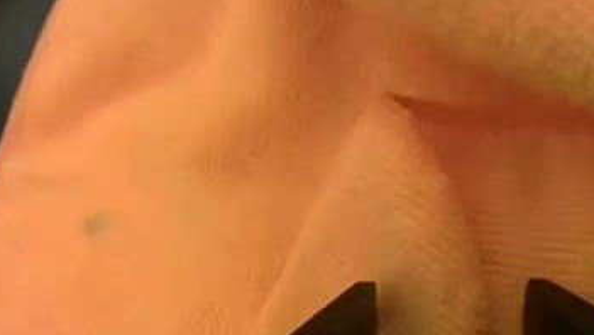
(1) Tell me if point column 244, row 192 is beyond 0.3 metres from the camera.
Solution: no
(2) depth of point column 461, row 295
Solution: roughly 0.106 metres
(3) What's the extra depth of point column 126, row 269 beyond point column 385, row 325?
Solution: roughly 0.045 metres
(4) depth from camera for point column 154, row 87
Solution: roughly 0.172 metres
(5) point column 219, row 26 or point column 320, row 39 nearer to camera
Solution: point column 320, row 39
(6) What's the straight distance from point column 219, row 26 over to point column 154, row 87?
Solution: roughly 0.026 metres
